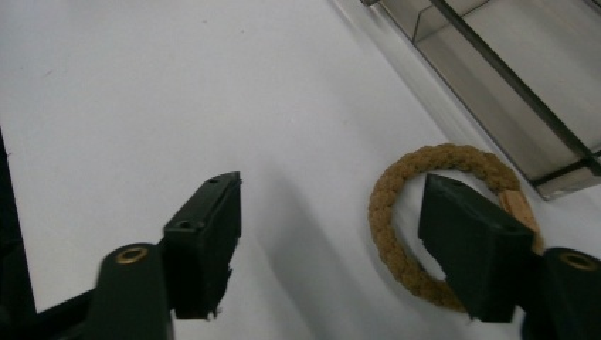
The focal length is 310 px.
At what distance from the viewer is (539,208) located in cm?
10.4

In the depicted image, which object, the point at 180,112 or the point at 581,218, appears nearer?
the point at 581,218

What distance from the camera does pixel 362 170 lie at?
119mm

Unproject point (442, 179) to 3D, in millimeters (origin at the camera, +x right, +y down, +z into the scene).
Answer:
(39, 3, 84)

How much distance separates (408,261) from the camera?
101 mm

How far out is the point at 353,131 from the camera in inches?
4.90

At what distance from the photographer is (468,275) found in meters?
0.069

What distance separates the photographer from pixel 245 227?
0.393 ft

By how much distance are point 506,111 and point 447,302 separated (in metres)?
0.069

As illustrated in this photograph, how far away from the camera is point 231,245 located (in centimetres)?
8.7

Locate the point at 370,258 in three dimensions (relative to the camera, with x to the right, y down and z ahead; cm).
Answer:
(2.5, 3.1, 10.8)

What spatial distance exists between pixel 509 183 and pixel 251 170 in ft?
0.307

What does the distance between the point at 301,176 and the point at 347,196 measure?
20 millimetres

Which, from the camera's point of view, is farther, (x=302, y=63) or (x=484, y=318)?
(x=302, y=63)

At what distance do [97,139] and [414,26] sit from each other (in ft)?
0.509

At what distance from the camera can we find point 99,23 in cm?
17.0

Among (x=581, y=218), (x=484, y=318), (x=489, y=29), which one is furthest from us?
(x=489, y=29)
